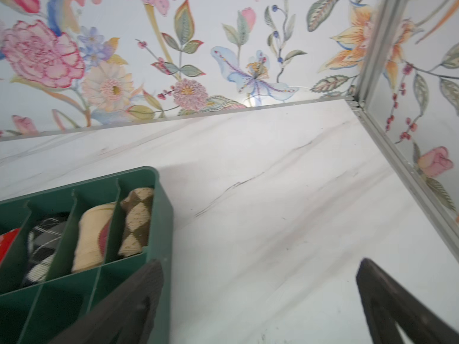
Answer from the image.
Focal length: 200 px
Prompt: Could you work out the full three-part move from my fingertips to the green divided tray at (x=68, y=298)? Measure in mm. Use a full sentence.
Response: Your fingertips get to the green divided tray at (x=68, y=298) if you move the hand 226 mm to the left, 164 mm down and 82 mm forward.

